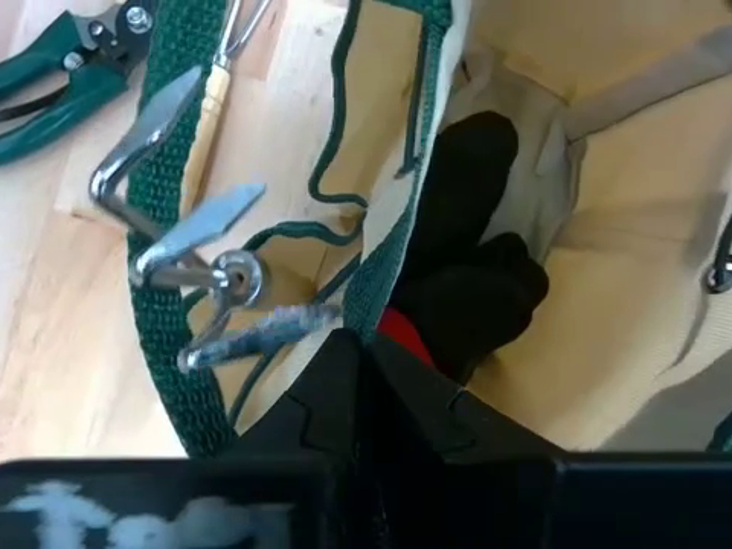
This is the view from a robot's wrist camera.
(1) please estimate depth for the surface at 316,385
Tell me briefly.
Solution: Its depth is about 7.8 cm.
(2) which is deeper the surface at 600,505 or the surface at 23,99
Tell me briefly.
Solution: The surface at 23,99 sits farther back.
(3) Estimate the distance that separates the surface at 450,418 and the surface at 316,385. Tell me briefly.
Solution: ~2.1 cm
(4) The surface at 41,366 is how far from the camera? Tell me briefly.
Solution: About 23.8 cm from the camera.
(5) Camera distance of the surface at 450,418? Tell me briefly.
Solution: 6.8 cm, roughly.
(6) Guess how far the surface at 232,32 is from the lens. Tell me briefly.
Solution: I'd say 25.0 cm.
